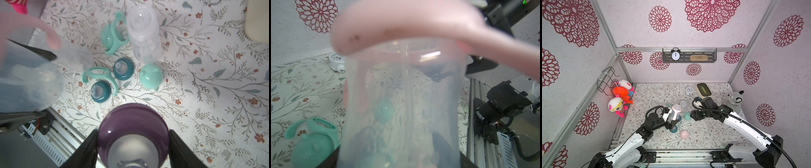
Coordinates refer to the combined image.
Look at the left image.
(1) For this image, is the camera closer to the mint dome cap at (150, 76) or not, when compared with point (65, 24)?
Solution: Yes
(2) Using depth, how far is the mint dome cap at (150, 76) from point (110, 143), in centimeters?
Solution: 17.9
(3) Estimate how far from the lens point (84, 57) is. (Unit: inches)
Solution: 13.5
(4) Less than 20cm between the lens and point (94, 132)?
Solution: Yes
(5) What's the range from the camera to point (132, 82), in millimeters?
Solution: 297
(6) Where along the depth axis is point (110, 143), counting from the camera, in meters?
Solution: 0.077
